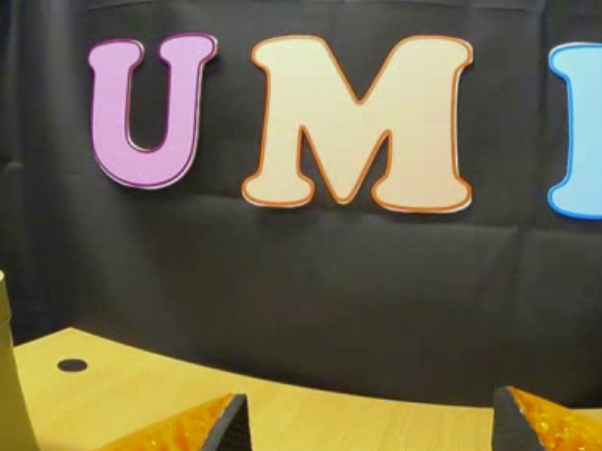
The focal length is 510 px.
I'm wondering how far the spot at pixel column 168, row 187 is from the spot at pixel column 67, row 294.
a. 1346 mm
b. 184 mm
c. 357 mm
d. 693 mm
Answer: c. 357 mm
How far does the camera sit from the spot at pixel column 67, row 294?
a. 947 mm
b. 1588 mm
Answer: a. 947 mm
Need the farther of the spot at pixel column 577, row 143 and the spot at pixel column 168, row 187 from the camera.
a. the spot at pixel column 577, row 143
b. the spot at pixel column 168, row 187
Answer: b. the spot at pixel column 168, row 187
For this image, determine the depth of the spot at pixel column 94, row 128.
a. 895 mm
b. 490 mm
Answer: a. 895 mm
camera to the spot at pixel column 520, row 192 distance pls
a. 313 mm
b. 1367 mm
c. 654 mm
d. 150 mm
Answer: c. 654 mm
